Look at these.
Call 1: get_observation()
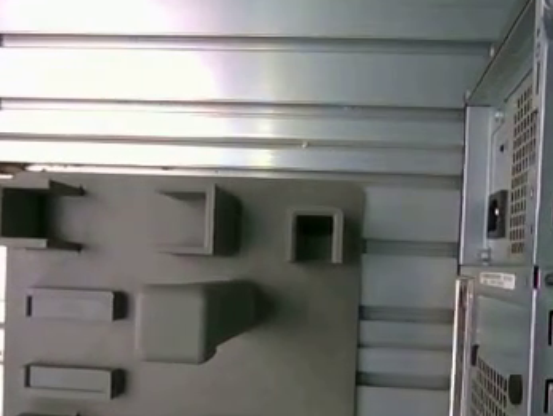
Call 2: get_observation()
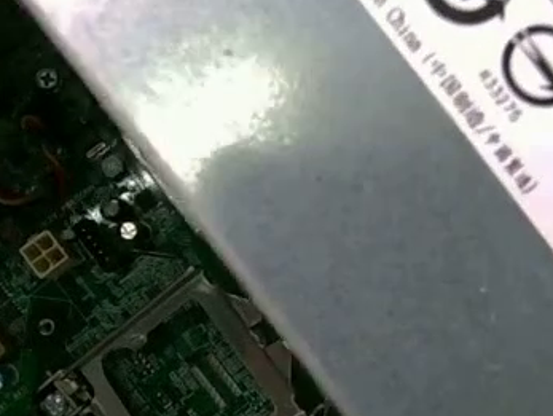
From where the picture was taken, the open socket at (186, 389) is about 7.1 inches away.
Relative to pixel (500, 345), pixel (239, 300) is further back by 5.6 inches.
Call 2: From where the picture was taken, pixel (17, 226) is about 7.3 inches away.
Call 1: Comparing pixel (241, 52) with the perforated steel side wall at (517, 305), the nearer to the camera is the perforated steel side wall at (517, 305).
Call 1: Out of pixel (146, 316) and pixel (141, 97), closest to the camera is pixel (146, 316).
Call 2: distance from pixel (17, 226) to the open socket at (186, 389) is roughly 2.6 inches
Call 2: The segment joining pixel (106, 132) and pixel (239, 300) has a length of 2.4 inches.
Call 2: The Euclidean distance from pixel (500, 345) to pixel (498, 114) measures 0.6 inches.
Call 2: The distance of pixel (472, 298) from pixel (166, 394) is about 6.0 inches.
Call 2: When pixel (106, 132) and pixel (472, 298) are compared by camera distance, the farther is pixel (106, 132).
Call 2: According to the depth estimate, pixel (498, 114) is 1.8 inches from the camera.
